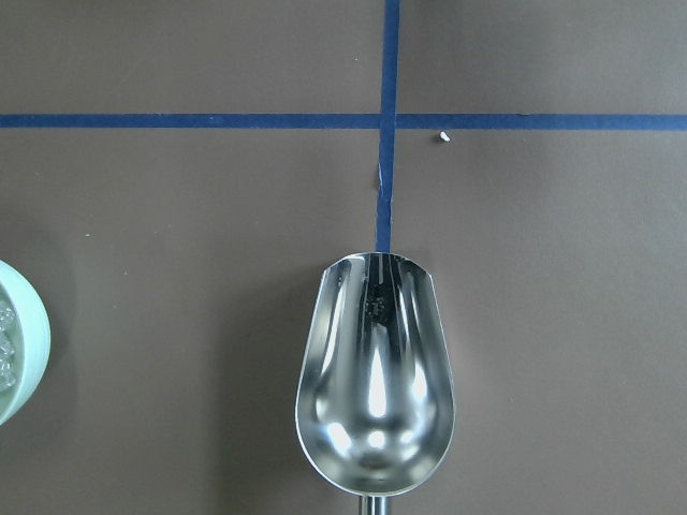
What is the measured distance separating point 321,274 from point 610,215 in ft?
0.64

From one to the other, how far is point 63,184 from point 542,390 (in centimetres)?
36.9

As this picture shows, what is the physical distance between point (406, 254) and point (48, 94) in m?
0.28

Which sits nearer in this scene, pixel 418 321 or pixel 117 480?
pixel 418 321

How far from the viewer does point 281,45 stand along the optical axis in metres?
0.34

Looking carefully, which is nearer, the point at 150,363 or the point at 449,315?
the point at 449,315

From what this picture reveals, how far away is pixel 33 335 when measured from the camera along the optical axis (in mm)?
337

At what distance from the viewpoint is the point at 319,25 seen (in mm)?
340

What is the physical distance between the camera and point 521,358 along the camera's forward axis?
0.33m

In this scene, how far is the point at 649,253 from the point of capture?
0.32 m

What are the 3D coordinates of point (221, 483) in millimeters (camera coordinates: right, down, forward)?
(-89, 164, 357)

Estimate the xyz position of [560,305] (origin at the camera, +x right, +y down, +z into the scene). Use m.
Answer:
(0.143, 0.033, 0.329)

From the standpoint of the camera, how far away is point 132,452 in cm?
36.4

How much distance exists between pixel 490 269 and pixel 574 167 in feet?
0.28

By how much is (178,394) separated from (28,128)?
0.23 metres

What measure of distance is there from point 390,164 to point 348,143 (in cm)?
3.2

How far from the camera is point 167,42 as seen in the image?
0.35 meters

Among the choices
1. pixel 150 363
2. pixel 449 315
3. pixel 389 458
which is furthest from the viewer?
pixel 150 363

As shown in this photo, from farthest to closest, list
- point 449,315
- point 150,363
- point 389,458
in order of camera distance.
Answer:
point 150,363 > point 449,315 > point 389,458

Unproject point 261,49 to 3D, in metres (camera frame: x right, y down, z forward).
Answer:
(-0.058, -0.143, 0.345)

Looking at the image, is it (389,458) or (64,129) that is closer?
(389,458)

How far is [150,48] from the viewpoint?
1.160ft

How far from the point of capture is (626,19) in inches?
12.57
